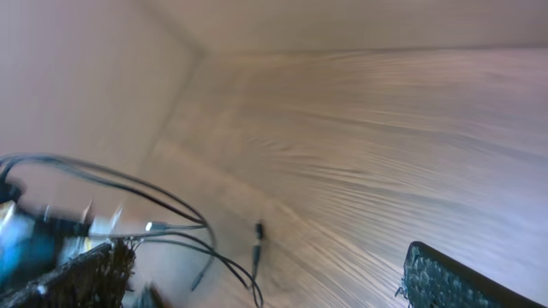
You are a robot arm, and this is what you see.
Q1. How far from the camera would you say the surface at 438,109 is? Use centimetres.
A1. 45.6 centimeters

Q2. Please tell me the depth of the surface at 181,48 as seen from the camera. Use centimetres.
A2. 107.5 centimeters

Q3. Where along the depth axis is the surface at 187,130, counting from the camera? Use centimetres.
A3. 97.1 centimeters

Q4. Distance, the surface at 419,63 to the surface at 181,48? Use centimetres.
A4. 87.4 centimeters

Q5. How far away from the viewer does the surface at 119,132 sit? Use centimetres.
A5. 100.3 centimeters

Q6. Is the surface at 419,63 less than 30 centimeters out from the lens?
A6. no

